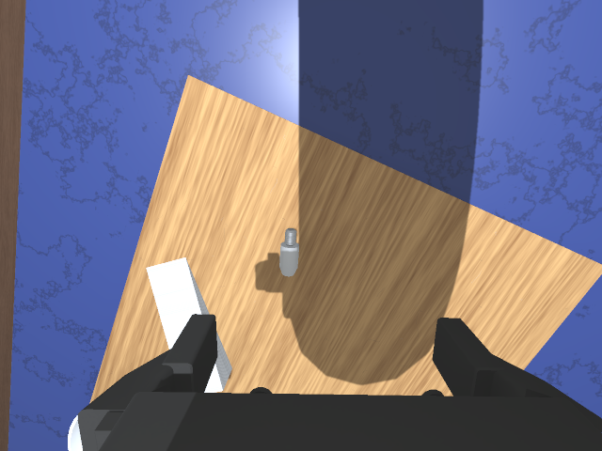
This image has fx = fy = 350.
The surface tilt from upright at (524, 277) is 90°.
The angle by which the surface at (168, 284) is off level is 14°.
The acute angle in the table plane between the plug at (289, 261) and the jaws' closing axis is 87°.
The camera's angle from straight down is 18°.
